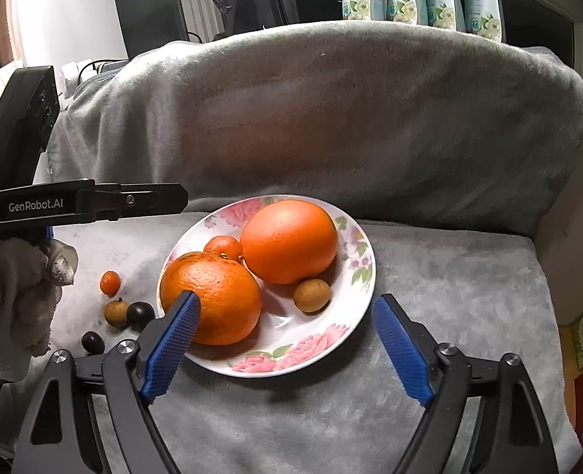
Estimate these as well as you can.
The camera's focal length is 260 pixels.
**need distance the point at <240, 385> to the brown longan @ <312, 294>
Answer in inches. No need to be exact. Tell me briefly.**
Estimated: 3 inches.

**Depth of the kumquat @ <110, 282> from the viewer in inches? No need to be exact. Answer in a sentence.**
That's 9 inches.

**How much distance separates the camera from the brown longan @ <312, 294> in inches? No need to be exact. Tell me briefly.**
7 inches, roughly.

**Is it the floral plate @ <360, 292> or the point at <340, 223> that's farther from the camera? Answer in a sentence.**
It would be the point at <340, 223>.

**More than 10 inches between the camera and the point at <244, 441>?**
no

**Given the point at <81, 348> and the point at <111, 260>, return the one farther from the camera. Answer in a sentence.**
The point at <111, 260> is deeper.

